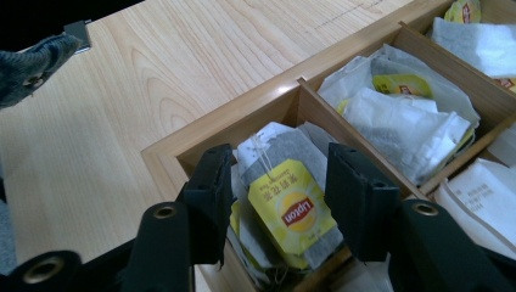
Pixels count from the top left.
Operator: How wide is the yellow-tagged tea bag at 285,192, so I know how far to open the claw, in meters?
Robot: Something like 0.03 m.
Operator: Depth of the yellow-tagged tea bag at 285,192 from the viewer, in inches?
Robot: Maybe 4 in.
